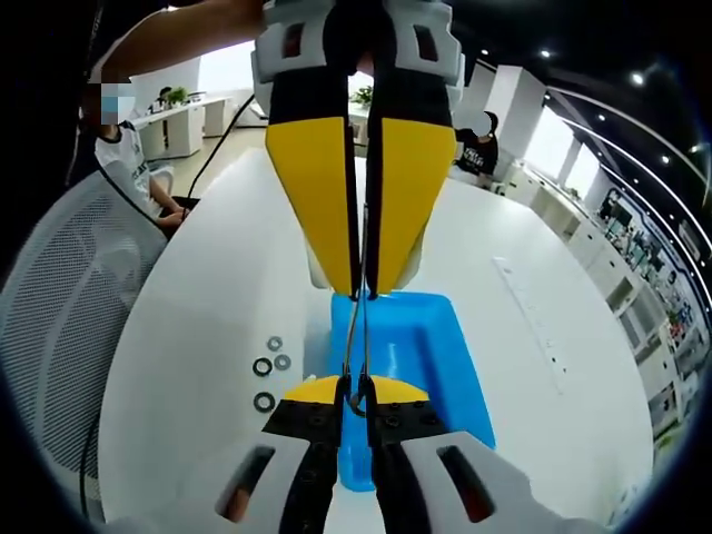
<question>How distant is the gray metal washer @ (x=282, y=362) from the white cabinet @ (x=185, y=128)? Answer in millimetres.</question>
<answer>Approximately 3370 millimeters</answer>
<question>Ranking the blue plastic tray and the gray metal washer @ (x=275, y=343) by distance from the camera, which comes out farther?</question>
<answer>The blue plastic tray</answer>
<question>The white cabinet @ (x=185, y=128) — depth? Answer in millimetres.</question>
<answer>Approximately 1961 millimeters</answer>
